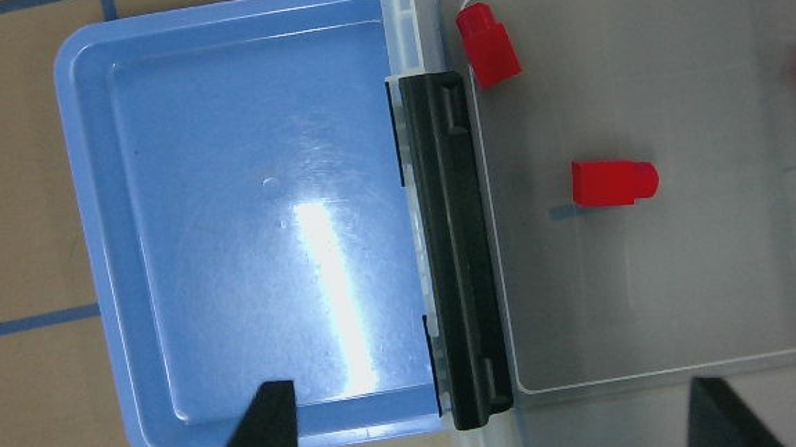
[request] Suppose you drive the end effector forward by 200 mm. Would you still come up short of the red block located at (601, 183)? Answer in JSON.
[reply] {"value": true}
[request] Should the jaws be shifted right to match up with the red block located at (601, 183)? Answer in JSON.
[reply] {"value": true}
